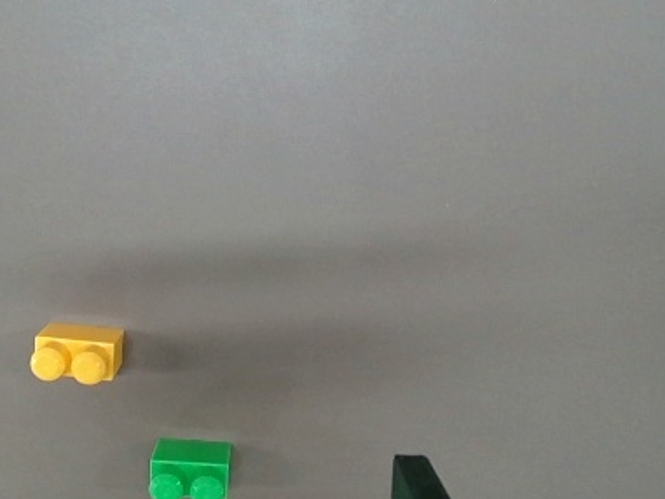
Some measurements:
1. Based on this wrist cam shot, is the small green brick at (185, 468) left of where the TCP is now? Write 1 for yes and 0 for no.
1
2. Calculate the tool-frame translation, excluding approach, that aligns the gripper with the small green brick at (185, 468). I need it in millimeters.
left by 32, down by 169
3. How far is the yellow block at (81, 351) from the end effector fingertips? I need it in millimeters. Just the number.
372
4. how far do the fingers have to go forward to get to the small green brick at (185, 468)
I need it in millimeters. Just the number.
355
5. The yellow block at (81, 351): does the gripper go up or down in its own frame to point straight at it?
down
